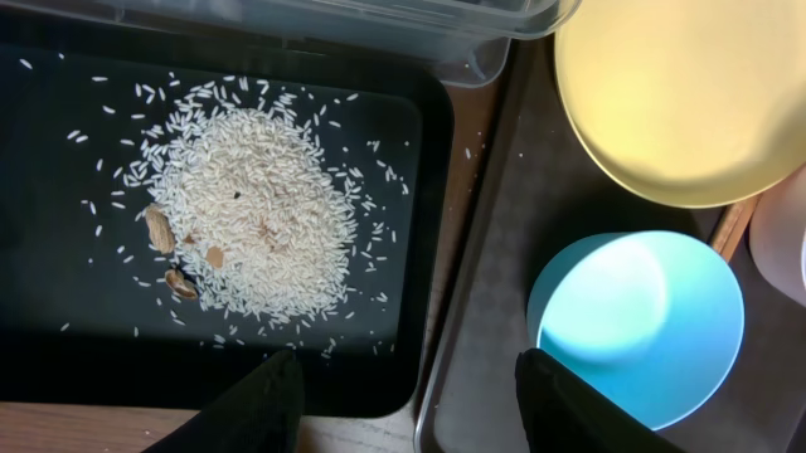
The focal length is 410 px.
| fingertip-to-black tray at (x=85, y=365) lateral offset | Left: 7.5 inches. |
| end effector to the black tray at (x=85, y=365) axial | 4.3 inches. |
